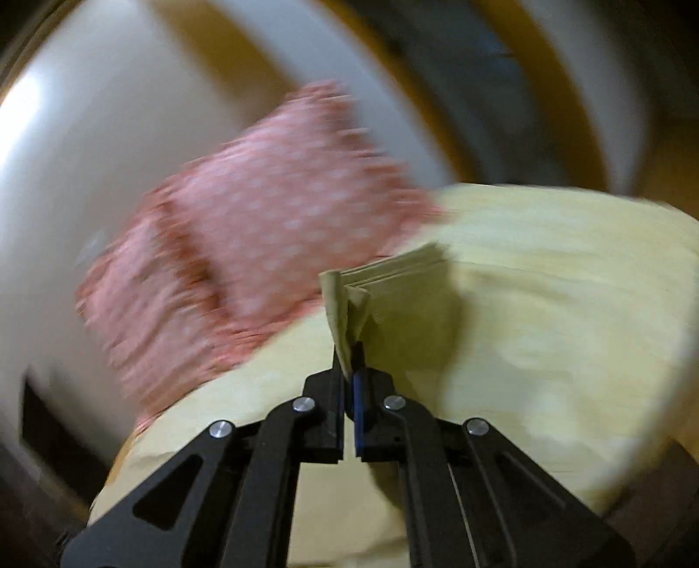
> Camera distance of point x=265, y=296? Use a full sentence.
In camera coordinates, point x=265, y=296 has a depth of 18.1 inches.
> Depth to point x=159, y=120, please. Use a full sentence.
In camera coordinates, point x=159, y=120 has a depth of 19.0 inches.
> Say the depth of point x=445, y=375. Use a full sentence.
Measured from the camera, point x=445, y=375 is 6.2 inches away.
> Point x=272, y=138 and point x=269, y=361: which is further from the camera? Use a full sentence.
Of point x=272, y=138 and point x=269, y=361, the one with the larger depth is point x=272, y=138.
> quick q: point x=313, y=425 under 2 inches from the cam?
no
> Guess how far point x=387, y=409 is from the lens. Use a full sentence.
The z-distance from the camera to point x=387, y=409 is 2.9 inches.
